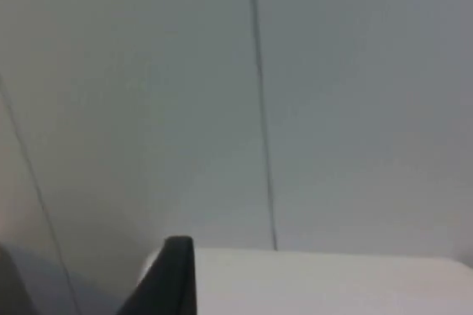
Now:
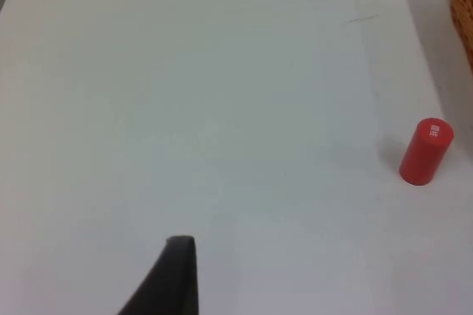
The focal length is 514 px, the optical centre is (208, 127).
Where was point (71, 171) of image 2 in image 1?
out of view
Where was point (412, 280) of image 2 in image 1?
out of view
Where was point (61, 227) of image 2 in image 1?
out of view
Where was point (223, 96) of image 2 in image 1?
out of view
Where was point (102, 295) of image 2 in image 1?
out of view
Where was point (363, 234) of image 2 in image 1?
out of view
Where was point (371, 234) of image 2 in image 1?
out of view
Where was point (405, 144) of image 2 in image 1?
out of view
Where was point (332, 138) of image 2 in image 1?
out of view
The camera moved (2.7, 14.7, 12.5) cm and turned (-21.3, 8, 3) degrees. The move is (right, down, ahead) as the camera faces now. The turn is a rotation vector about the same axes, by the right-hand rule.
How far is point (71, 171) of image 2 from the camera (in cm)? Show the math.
In image 1: out of view, so can't triangulate
Depth ≈ 48.4 cm
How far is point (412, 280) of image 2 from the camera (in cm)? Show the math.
In image 1: out of view, so can't triangulate
Depth ≈ 40.4 cm
